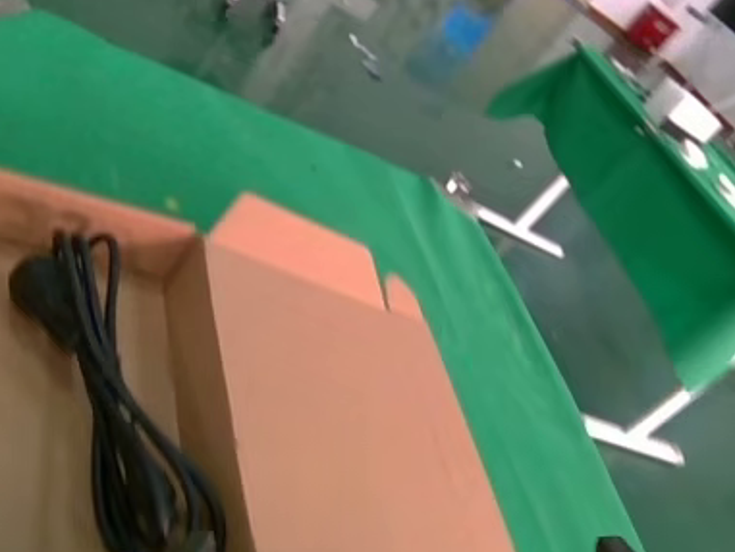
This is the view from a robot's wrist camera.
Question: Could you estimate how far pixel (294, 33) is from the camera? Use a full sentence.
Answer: The distance between the camera and pixel (294, 33) comes out to 335.9 centimeters.

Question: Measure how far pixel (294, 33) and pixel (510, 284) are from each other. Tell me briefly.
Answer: From pixel (294, 33) to pixel (510, 284) it is 276.5 centimeters.

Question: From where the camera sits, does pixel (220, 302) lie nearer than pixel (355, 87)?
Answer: Yes

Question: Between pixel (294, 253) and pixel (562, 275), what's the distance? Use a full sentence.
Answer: A straight line from pixel (294, 253) to pixel (562, 275) would be 238.9 centimeters long.

